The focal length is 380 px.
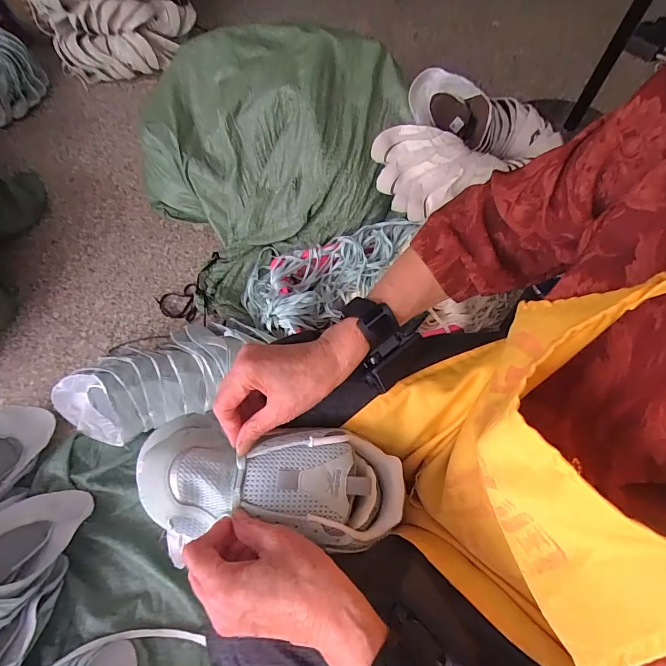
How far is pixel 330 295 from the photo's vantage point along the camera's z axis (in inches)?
33.27

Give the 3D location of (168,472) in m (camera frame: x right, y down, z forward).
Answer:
(-0.148, 0.126, 0.341)

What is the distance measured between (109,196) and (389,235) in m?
0.872

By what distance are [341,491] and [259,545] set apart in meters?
0.086

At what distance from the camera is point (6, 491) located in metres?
0.719

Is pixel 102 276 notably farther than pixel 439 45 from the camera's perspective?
No

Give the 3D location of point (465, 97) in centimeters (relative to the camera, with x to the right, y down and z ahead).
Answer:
(26.1, -46.2, 74.2)

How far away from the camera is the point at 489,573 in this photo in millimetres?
315

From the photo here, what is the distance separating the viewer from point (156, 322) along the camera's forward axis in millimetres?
935

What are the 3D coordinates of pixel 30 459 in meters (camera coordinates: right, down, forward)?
(-0.609, 0.255, 0.761)

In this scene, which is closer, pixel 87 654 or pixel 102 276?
pixel 87 654

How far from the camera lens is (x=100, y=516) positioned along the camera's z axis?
0.724 m

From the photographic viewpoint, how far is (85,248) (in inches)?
41.88

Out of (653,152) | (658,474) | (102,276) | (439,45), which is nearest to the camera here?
(658,474)

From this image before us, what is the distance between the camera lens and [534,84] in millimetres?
1160

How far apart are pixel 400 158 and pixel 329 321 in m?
0.362

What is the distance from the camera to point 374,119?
78.3 cm

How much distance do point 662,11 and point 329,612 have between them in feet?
4.288

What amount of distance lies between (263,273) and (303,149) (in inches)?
12.14

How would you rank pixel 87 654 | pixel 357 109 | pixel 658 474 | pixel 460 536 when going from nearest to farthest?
pixel 658 474
pixel 460 536
pixel 87 654
pixel 357 109

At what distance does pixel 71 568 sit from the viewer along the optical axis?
67.5 centimetres

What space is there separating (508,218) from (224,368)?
0.555 m

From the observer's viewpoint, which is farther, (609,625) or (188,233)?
(188,233)
